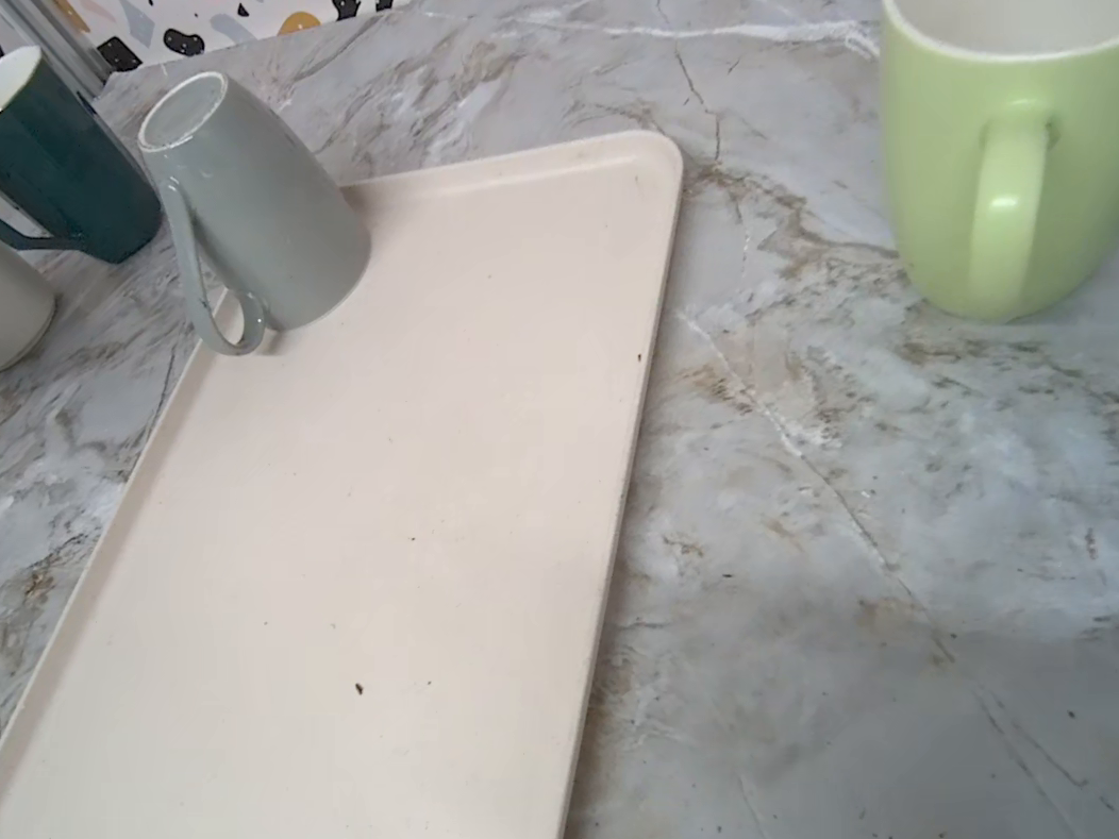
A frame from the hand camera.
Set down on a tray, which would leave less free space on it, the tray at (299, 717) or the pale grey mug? The tray.
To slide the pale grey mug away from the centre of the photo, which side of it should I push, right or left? Right.
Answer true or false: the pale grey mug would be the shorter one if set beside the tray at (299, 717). True.
